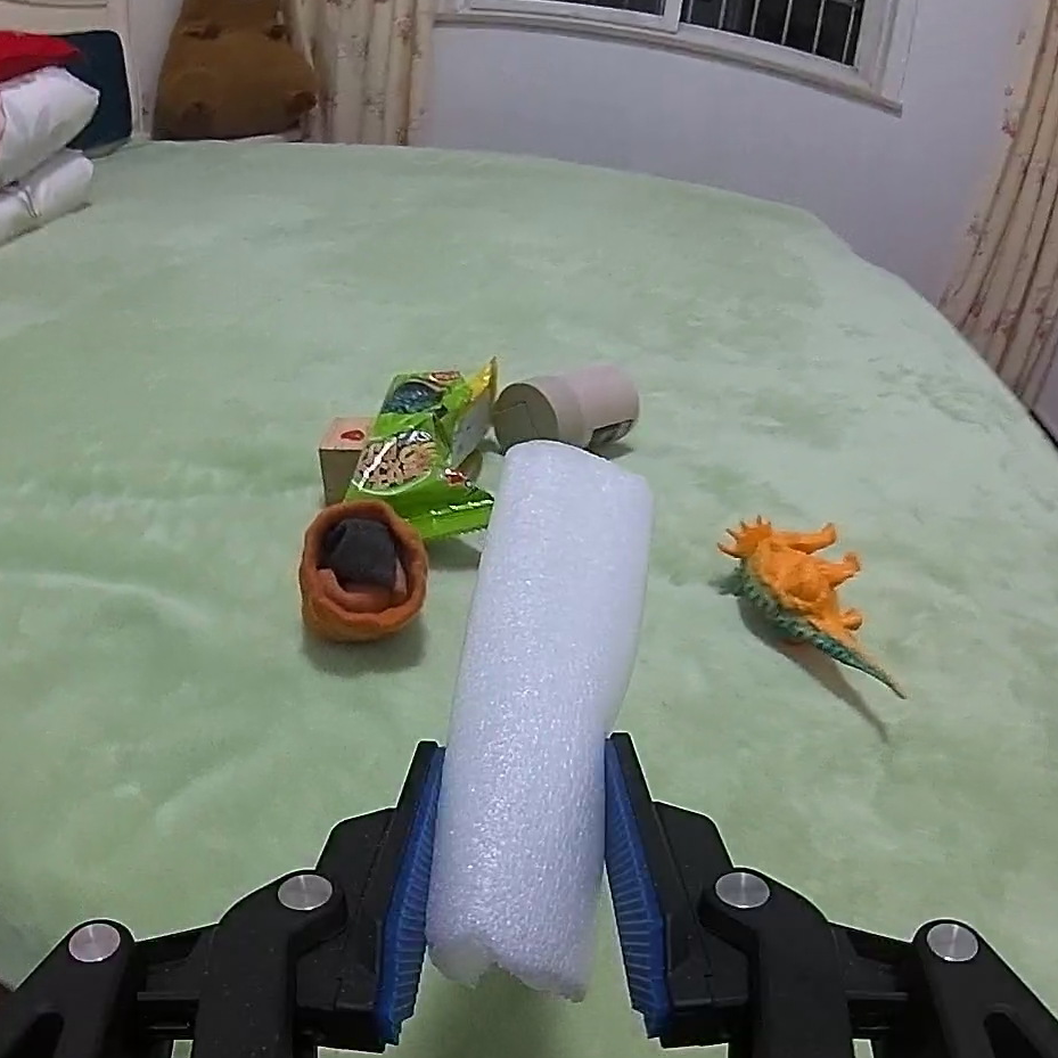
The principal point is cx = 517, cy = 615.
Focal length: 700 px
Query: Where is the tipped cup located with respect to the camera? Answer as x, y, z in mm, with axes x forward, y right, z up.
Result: (357, 19, 97)
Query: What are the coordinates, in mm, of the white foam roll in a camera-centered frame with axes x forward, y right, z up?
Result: (120, 3, -18)
